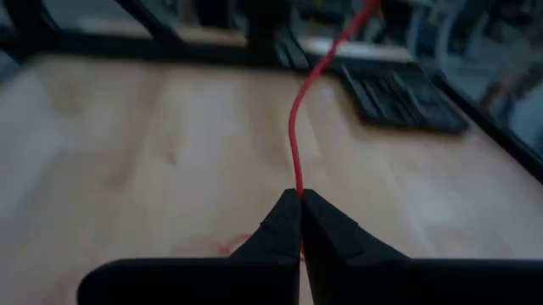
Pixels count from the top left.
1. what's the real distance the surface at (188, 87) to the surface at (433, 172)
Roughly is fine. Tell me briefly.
Around 37 cm, point to point.
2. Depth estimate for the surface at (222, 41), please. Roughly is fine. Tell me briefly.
About 55 cm from the camera.
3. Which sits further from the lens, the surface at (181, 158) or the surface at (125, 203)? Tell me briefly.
Probably the surface at (181, 158).
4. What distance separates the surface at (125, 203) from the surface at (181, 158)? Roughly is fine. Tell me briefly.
Somewhere around 8 cm.
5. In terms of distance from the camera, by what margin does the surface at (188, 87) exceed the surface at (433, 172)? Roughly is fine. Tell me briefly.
The surface at (188, 87) is farther by 7 cm.
